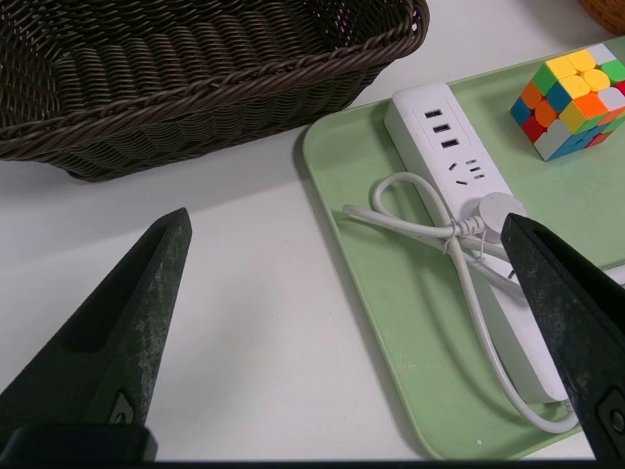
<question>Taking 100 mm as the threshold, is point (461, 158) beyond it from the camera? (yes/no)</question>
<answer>Yes</answer>
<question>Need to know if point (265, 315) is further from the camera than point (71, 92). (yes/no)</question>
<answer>No</answer>
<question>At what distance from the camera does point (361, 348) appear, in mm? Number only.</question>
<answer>276</answer>
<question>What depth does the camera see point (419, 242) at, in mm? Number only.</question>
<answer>305</answer>
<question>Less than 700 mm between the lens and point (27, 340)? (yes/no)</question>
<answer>Yes</answer>
